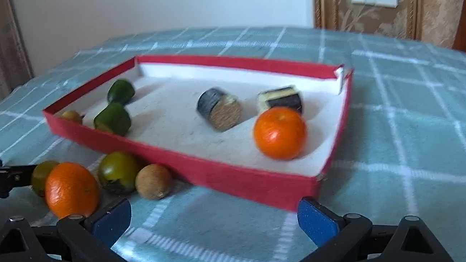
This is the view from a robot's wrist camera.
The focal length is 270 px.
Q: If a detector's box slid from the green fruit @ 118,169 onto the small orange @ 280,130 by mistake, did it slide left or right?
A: right
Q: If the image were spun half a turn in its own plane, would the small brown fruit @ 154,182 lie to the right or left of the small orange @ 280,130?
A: right
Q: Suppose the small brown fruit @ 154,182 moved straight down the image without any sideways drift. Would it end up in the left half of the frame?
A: yes
